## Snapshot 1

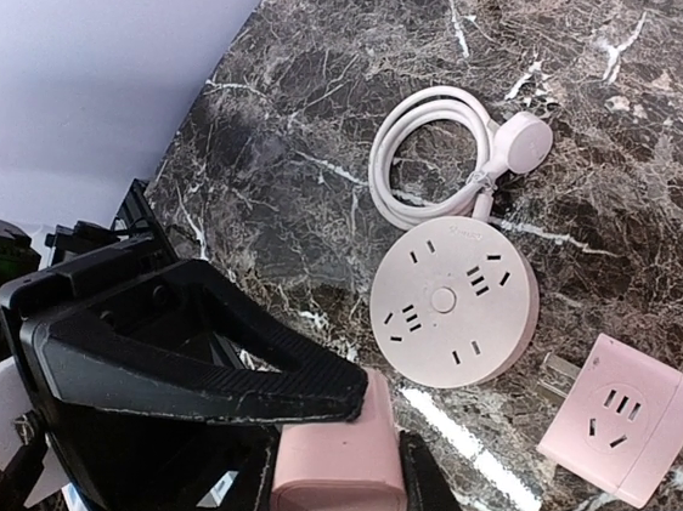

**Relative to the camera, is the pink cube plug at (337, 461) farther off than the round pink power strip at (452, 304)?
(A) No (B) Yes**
(A) No

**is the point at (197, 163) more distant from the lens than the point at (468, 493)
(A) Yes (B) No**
(A) Yes

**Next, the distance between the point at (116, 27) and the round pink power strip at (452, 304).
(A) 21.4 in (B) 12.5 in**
(A) 21.4 in

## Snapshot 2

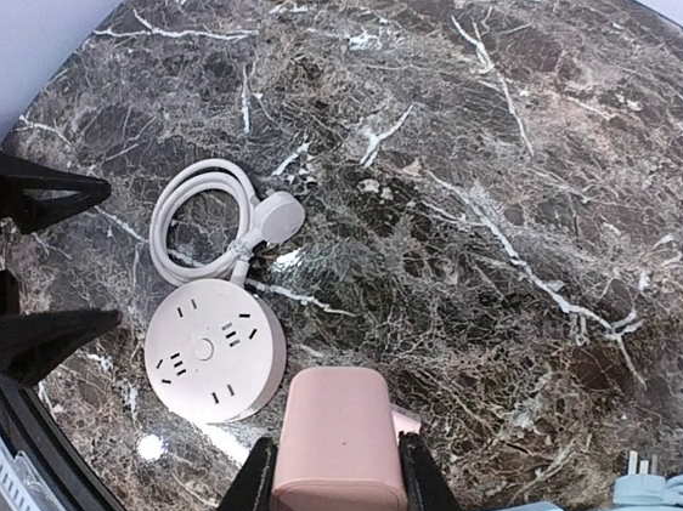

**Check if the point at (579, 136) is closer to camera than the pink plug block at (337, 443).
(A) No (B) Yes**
(A) No

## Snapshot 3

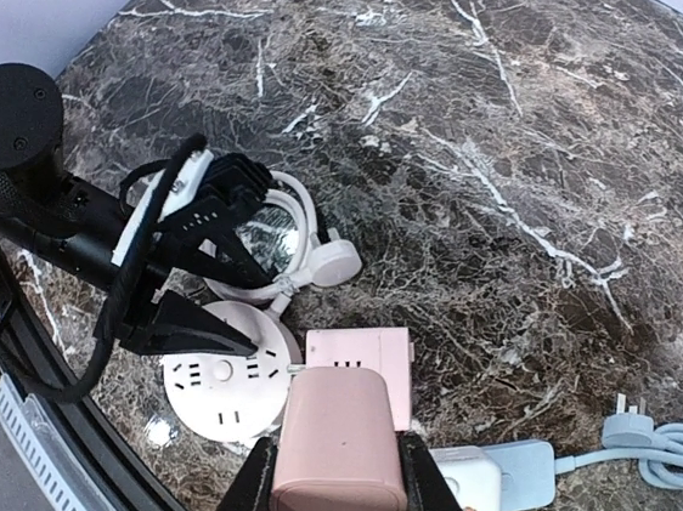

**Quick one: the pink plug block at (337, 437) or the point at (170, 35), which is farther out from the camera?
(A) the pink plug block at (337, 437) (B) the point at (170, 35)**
(B) the point at (170, 35)

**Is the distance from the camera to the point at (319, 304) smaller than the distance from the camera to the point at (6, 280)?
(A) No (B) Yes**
(B) Yes

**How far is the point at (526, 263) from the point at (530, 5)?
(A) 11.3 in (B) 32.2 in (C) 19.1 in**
(A) 11.3 in

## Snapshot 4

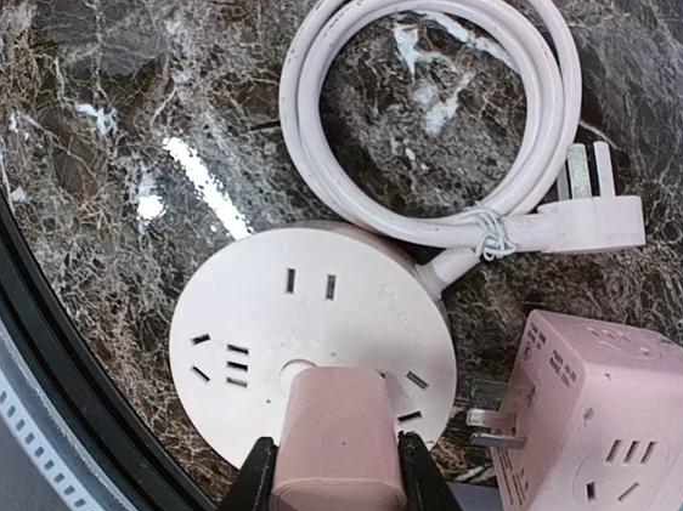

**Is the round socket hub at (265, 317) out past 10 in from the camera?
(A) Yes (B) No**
(B) No

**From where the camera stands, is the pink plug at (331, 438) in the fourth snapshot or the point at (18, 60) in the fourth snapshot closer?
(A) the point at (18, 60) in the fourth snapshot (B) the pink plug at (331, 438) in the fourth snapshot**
(B) the pink plug at (331, 438) in the fourth snapshot

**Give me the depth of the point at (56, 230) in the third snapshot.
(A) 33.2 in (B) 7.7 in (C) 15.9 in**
(B) 7.7 in

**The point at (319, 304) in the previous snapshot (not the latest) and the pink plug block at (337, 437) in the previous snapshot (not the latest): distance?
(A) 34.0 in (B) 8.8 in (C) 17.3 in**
(B) 8.8 in

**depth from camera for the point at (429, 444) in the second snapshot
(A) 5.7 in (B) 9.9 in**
(B) 9.9 in

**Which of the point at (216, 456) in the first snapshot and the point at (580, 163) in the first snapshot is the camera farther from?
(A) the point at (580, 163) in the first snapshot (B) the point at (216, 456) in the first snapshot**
(A) the point at (580, 163) in the first snapshot

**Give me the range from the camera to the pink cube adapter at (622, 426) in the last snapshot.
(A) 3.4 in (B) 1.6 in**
(A) 3.4 in

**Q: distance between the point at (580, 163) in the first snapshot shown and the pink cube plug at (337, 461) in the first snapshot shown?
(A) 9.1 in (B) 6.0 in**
(A) 9.1 in

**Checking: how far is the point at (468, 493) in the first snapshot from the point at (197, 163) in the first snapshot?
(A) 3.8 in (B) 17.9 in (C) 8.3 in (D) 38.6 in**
(B) 17.9 in

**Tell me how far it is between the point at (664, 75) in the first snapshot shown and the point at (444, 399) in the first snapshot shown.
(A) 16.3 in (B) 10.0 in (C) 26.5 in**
(B) 10.0 in

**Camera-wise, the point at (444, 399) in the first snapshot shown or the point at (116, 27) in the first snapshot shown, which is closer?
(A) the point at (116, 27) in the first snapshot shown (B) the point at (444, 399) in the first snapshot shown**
(B) the point at (444, 399) in the first snapshot shown

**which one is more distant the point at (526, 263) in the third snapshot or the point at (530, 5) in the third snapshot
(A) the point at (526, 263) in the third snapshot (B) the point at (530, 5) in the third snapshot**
(B) the point at (530, 5) in the third snapshot

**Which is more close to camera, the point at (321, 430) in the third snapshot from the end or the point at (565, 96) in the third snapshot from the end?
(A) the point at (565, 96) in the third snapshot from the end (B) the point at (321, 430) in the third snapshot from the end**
(B) the point at (321, 430) in the third snapshot from the end

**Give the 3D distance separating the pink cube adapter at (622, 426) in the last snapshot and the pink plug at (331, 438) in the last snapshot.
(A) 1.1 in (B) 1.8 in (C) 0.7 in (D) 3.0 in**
(D) 3.0 in

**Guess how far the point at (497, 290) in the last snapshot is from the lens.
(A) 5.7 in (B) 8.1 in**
(A) 5.7 in

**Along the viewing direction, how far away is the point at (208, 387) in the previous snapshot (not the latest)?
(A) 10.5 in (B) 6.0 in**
(A) 10.5 in

